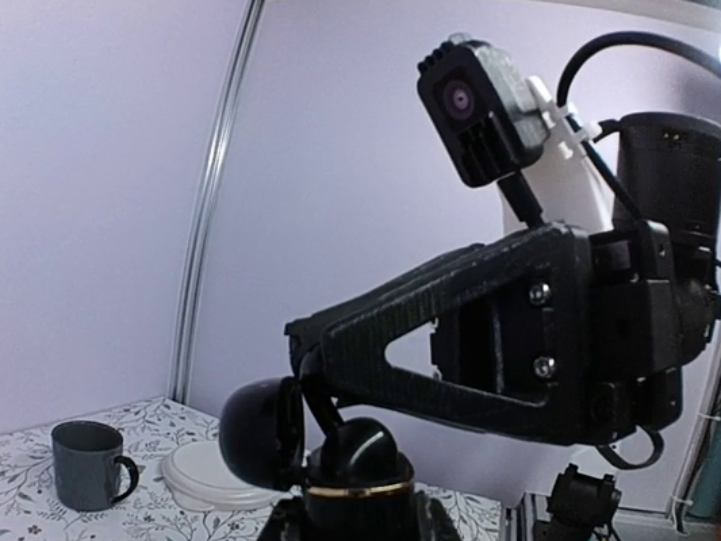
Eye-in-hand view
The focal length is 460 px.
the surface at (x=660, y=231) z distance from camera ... 12.1 cm
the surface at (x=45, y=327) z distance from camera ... 60.7 cm
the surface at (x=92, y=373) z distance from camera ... 71.3 cm
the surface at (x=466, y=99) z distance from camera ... 15.6 cm
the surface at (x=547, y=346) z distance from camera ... 12.4 cm
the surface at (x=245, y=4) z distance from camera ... 93.0 cm
